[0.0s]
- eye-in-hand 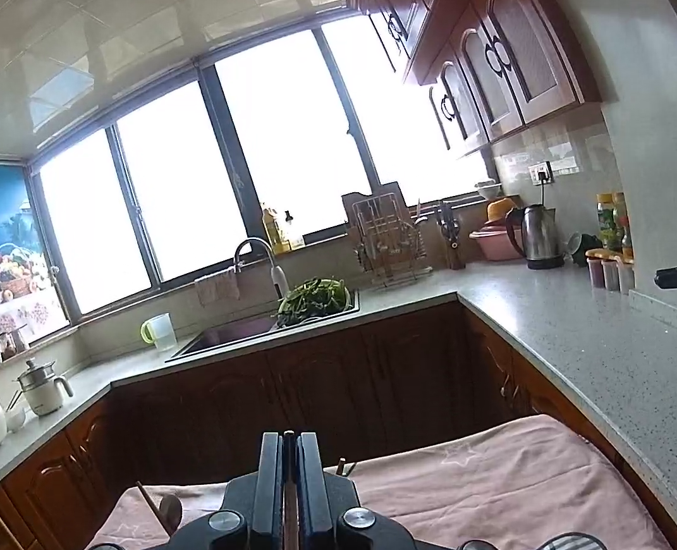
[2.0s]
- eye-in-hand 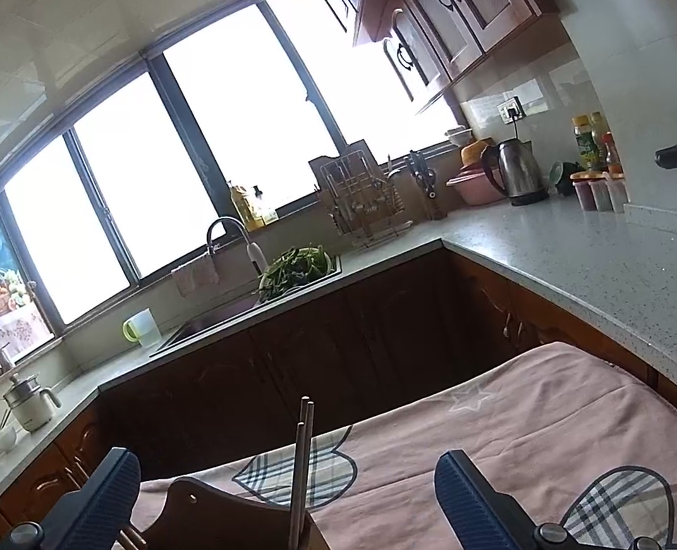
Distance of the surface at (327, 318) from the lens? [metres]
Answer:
That's 1.28 m.
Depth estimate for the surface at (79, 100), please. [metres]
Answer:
1.75 m, roughly.
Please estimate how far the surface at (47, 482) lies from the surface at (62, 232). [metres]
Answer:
That's roughly 1.61 m.
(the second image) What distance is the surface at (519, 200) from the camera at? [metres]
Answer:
Depth: 1.23 m.
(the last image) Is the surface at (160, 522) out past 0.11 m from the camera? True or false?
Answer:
true
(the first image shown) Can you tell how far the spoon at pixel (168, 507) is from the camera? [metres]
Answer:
Depth: 0.29 m.
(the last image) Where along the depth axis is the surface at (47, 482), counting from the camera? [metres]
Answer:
Its depth is about 0.85 m.
